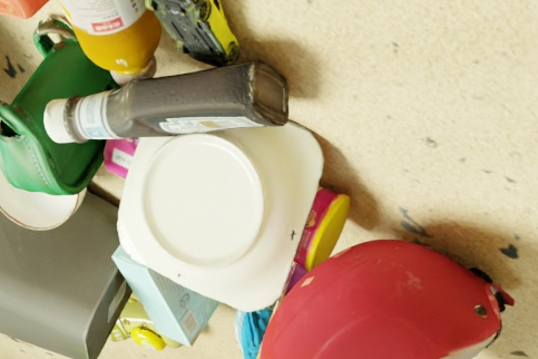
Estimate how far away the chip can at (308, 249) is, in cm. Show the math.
Edges: (106, 168), (343, 227)
Actual size across the line of sight ≈ 21.1 cm
Apparent size = √((343 - 106)² + (227 - 168)²) = 244 px
Focal length ≈ 1020 px
Distance = focal length · actual size / apparent size = 1020 · 21.1 / 244 = 88.2 cm
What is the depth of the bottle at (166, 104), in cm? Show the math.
Edges: (43, 116), (288, 91)
Actual size across the line of sight ≈ 18.9 cm
Apparent size = √((288 - 43)² + (116 - 91)²) = 246 px
Distance = focal length · actual size / apparent size = 1020 · 18.9 / 246 = 78.4 cm
